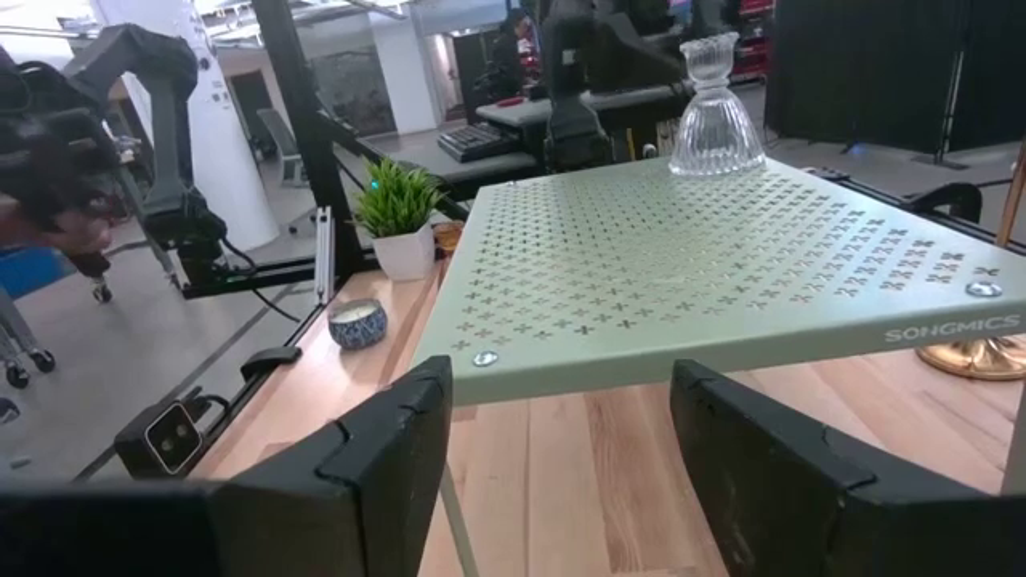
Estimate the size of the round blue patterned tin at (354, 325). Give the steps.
Physical span ≈ 6.0 cm
Edges: (331, 331), (387, 317)
Span in pixels = √((387 - 331)² + (331 - 317)²) = 58 px
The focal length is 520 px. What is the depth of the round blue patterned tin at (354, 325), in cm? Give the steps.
Distance = focal length · physical span / span in pixels = 520 · 6.0 / 58 = 53.8 cm
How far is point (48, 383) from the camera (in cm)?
279.7
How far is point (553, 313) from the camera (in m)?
0.217
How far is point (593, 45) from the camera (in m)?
0.406
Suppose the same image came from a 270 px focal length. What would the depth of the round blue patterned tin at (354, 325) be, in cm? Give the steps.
Distance = focal length · physical span / span in pixels = 270 · 6.0 / 58 = 27.9 cm
